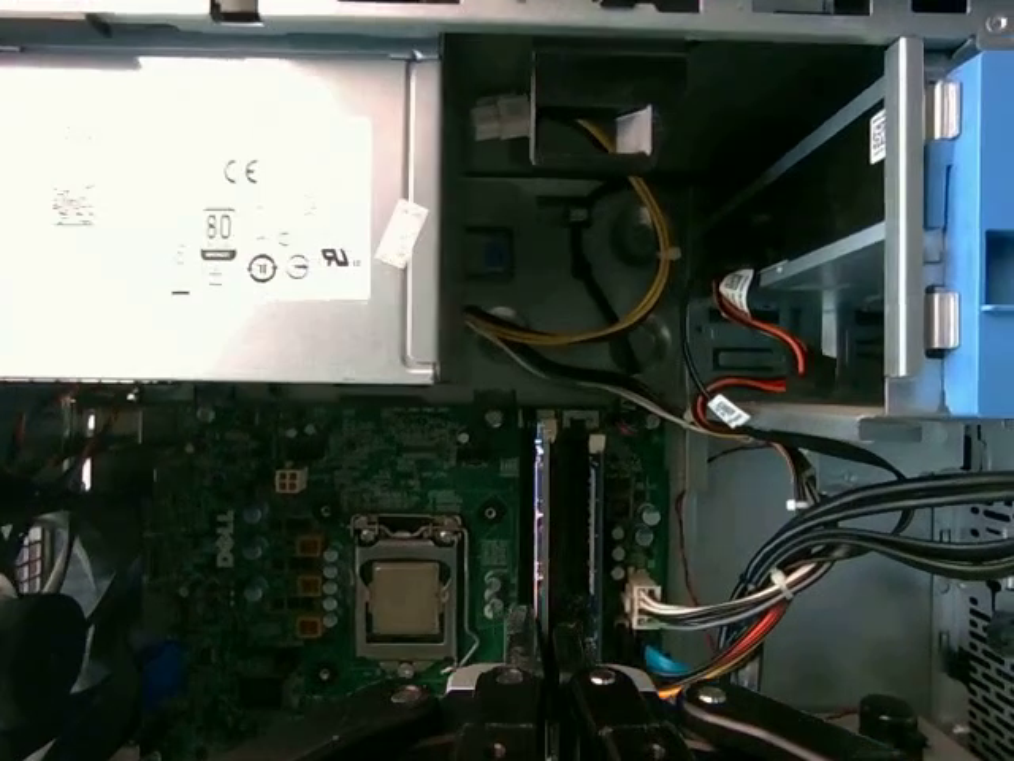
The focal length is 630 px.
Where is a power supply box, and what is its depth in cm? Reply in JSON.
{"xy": [224, 217], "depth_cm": 14.5}
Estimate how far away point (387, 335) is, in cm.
14.6
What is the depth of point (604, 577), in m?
0.28
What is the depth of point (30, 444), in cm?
21.3
